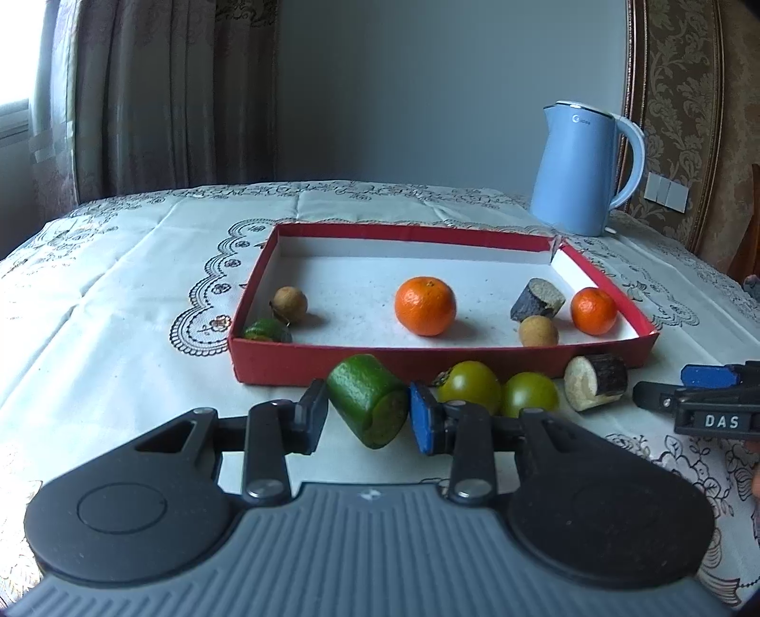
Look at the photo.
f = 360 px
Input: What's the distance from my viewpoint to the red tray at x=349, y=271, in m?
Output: 0.327 meters
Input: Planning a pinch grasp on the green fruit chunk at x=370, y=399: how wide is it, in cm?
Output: 2.8 centimeters
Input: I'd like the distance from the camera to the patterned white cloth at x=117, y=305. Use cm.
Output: 25.3 centimeters
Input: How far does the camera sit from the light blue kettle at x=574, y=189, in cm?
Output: 50.9 centimeters
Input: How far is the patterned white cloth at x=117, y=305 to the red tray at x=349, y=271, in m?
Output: 0.217 meters
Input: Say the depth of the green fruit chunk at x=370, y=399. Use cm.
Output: 13.6 centimeters
